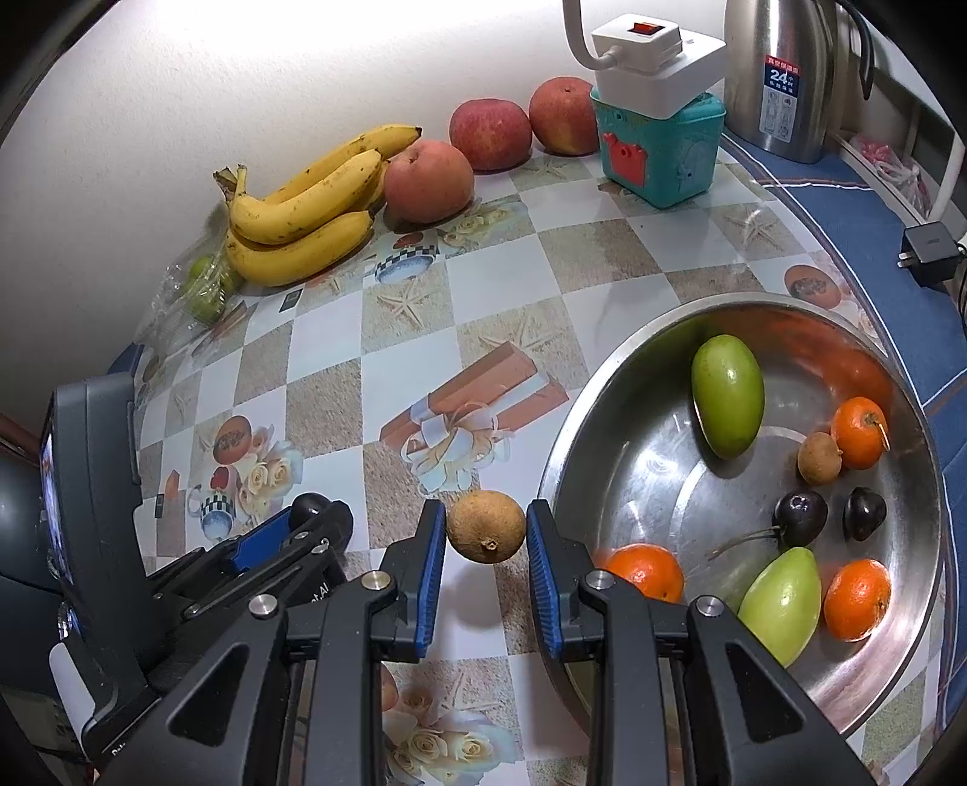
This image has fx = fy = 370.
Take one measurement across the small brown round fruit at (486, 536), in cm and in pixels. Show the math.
True size ~ 2.5 cm
Endpoints: (486, 490), (486, 563)
Size in pixels = 563 - 490 = 73 px
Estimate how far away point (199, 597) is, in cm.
11.9
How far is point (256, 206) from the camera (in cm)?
25.6
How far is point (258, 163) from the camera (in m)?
0.289
